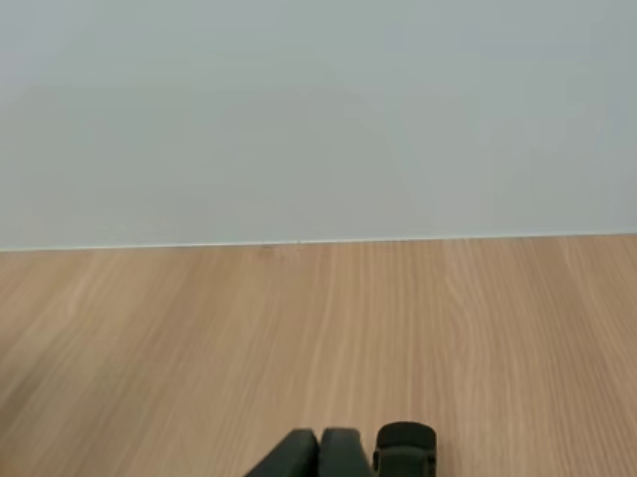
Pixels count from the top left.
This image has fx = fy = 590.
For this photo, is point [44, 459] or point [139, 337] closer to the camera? point [44, 459]
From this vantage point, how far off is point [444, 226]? approximately 16.7 inches
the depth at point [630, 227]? approximately 16.0 inches
